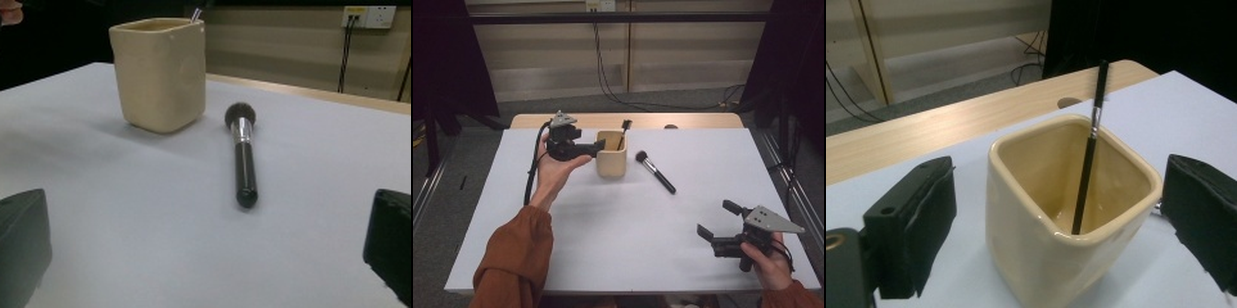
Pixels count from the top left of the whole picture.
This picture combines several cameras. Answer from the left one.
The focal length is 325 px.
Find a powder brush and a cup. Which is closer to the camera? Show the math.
Powder brush: pixel (243, 159), depth ≈ 27.3 cm
Cup: pixel (160, 75), depth ≈ 32.0 cm
Comparison: 27.3 < 32.0
Answer: powder brush
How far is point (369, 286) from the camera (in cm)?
17.8
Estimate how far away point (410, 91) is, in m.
1.25
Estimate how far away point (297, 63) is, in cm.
145.1
